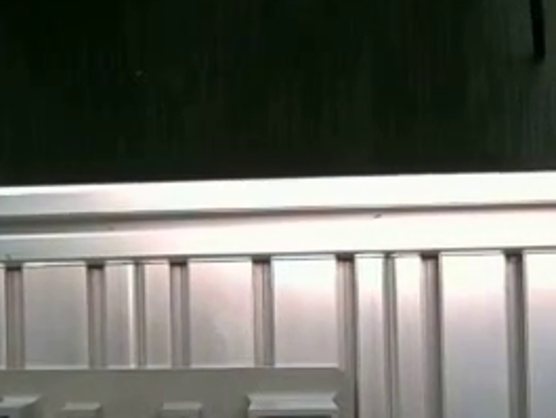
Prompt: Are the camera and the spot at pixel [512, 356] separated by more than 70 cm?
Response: no

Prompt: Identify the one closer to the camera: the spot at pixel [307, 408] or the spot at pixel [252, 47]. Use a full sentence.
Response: Looking at the spot at pixel [307, 408] and the spot at pixel [252, 47], what sits nearer the lens is the spot at pixel [307, 408].

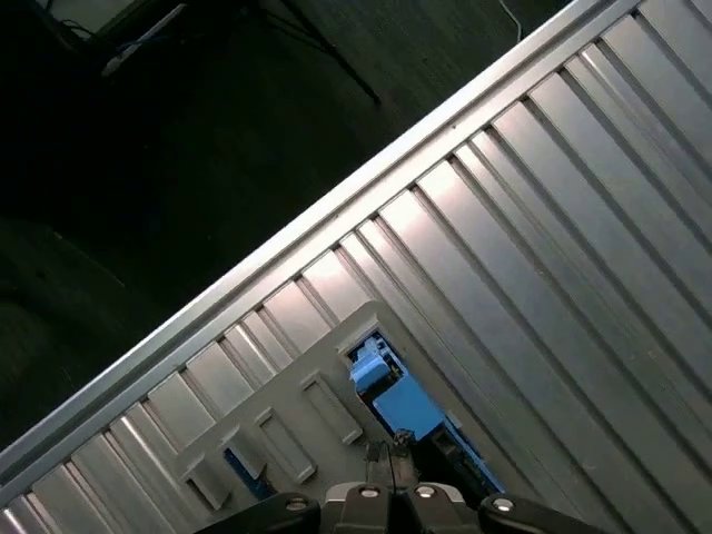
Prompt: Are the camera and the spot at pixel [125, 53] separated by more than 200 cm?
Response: no

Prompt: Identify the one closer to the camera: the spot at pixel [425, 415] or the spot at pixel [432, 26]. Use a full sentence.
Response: Looking at the spot at pixel [425, 415] and the spot at pixel [432, 26], what sits nearer the lens is the spot at pixel [425, 415].

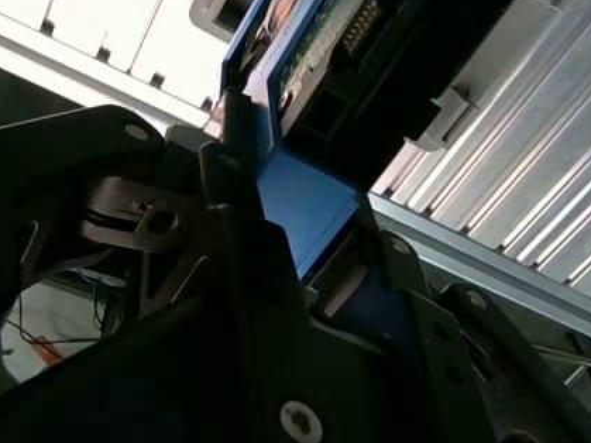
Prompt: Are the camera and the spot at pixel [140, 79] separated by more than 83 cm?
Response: no

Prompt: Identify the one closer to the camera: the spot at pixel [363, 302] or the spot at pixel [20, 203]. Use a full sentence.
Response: Looking at the spot at pixel [363, 302] and the spot at pixel [20, 203], what sits nearer the lens is the spot at pixel [20, 203].

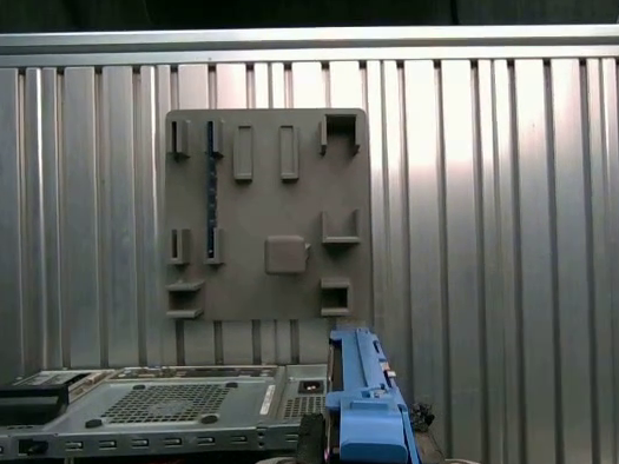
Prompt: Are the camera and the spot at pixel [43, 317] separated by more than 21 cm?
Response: yes

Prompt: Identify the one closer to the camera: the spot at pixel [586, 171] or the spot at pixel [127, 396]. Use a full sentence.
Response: Looking at the spot at pixel [586, 171] and the spot at pixel [127, 396], what sits nearer the lens is the spot at pixel [127, 396].

